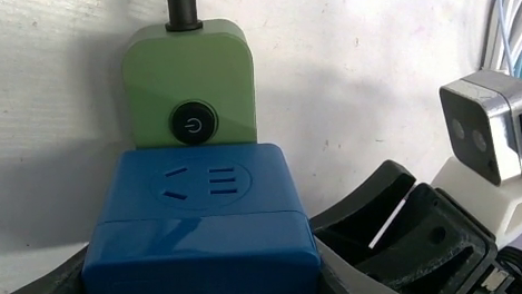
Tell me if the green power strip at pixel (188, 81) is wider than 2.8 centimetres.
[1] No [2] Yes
[2]
